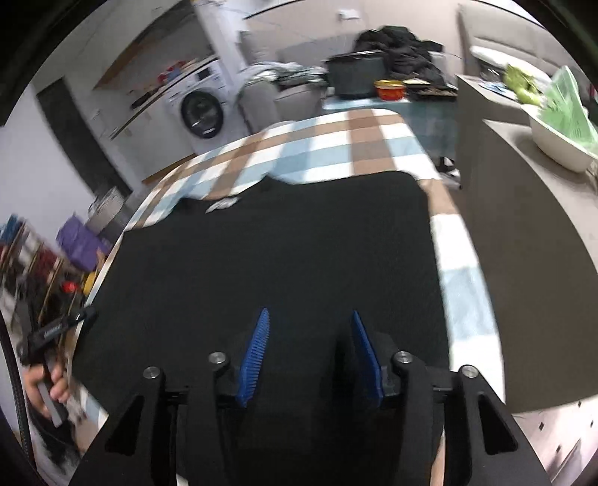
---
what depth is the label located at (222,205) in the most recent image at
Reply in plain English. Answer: The distance between the camera and the label located at (222,205) in the most recent image comes out to 34.6 centimetres.
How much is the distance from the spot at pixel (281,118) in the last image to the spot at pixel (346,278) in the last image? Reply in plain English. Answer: The spot at pixel (281,118) in the last image and the spot at pixel (346,278) in the last image are 176.7 centimetres apart.
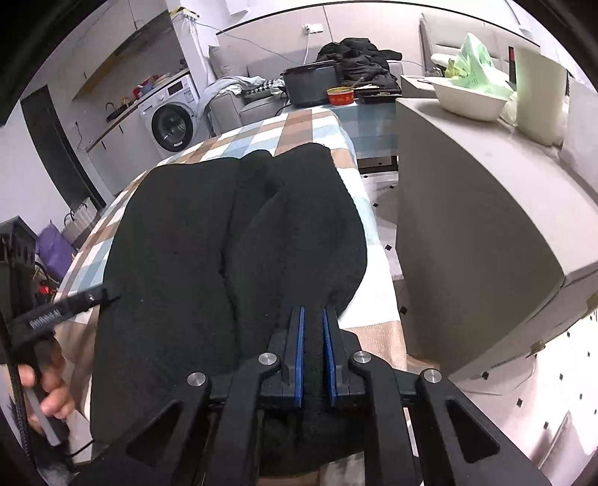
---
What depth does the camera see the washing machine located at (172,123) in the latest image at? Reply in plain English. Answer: The washing machine located at (172,123) in the latest image has a depth from the camera of 169.2 centimetres.
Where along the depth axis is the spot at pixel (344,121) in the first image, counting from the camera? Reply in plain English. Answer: Along the camera's viewing axis, the spot at pixel (344,121) in the first image is 46.1 centimetres out.
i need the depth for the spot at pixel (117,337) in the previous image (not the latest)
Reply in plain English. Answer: The spot at pixel (117,337) in the previous image (not the latest) has a depth from the camera of 21.6 centimetres.
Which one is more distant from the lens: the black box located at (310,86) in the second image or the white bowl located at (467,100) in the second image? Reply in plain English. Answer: Of the black box located at (310,86) in the second image and the white bowl located at (467,100) in the second image, the camera is farther from the black box.
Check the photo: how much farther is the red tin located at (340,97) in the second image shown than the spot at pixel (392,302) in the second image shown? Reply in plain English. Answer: Measured from the camera, the red tin located at (340,97) in the second image shown sits behind the spot at pixel (392,302) in the second image shown by 73.2 centimetres.
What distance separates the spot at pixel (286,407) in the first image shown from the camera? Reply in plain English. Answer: The scene depth at the spot at pixel (286,407) in the first image shown is 13.6 centimetres.
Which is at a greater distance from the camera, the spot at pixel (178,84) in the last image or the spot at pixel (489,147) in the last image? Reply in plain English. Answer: For the spot at pixel (178,84) in the last image versus the spot at pixel (489,147) in the last image, the deeper object is the spot at pixel (178,84) in the last image.
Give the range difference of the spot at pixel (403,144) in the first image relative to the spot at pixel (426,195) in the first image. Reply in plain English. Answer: The front-to-back separation from the spot at pixel (426,195) in the first image back to the spot at pixel (403,144) in the first image is 11.5 centimetres.
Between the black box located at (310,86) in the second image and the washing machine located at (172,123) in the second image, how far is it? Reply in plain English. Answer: Straight-line distance, the washing machine located at (172,123) in the second image to the black box located at (310,86) in the second image: 162.0 centimetres.
